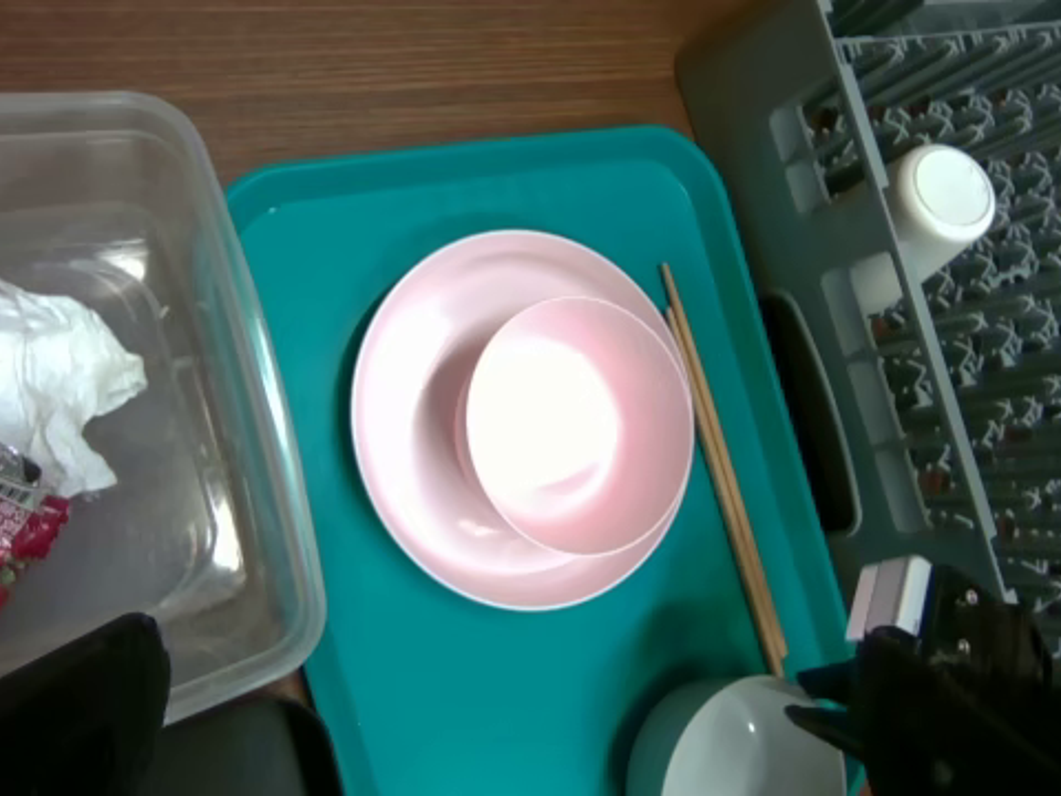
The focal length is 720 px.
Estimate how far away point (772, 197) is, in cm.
41.9
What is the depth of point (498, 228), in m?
0.381
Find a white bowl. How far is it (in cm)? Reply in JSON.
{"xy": [719, 744], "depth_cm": 39.0}
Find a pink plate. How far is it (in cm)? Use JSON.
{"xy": [498, 273], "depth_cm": 36.3}
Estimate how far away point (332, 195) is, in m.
0.348
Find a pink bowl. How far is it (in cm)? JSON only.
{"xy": [578, 396], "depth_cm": 37.8}
